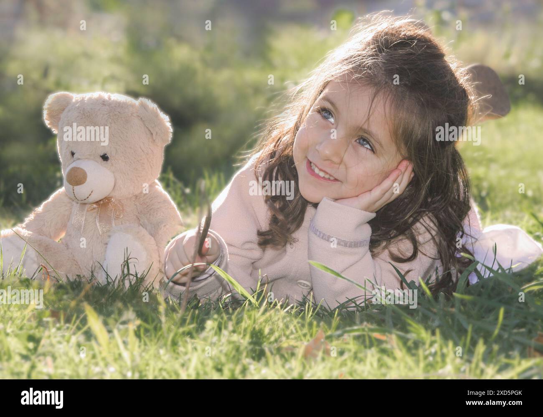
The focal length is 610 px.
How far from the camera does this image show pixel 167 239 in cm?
251

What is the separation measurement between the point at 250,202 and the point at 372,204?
0.58 metres

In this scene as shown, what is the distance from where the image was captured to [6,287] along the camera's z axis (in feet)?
7.38

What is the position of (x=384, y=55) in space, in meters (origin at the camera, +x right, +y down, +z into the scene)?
(0.46, -0.62, 2.46)

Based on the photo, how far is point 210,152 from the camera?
4.88 meters

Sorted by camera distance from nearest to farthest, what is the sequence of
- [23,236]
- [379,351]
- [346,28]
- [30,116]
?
[379,351] → [23,236] → [30,116] → [346,28]

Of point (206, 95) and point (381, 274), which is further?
point (206, 95)

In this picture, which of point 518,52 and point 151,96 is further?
point 518,52

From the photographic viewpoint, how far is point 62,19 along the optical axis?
12.0 meters

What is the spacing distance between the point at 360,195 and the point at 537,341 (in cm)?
89

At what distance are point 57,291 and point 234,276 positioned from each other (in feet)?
2.48

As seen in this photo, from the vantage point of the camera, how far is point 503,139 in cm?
640

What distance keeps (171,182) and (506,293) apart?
2430 mm

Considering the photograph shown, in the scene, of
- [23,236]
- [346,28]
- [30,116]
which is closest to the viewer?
[23,236]

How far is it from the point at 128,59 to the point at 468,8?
9240mm

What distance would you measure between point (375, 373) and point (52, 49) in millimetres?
6273

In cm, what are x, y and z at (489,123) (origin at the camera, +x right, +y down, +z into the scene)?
(253, -99, 704)

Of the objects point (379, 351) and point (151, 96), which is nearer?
point (379, 351)

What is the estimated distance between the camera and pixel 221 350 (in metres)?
1.80

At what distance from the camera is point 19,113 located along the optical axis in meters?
4.85

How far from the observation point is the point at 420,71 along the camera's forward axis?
2.44 m

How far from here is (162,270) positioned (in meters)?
2.53

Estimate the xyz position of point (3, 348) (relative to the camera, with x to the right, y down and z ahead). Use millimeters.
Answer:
(-776, 405, 1756)
